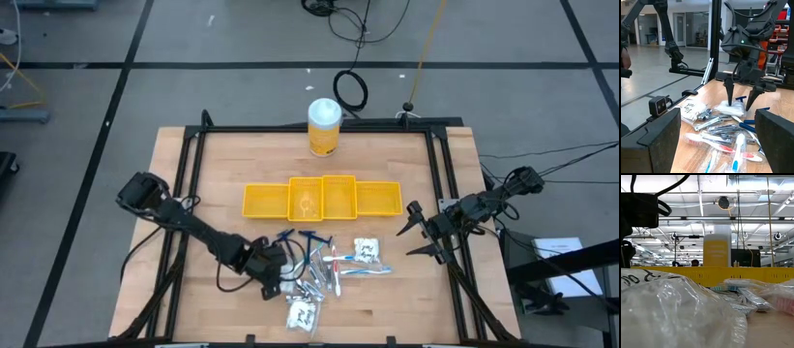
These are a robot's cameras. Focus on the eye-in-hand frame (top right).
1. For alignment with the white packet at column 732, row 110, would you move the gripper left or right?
right
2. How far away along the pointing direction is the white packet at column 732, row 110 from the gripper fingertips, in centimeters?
31.6
